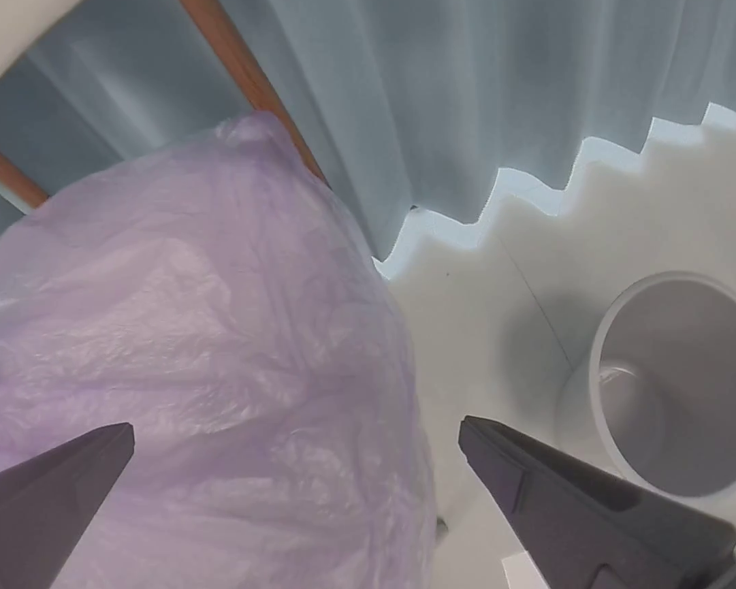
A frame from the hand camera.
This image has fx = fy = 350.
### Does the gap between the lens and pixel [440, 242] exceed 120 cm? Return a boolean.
false

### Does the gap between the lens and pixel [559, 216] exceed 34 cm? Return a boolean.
true

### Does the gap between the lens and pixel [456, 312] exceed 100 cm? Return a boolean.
false

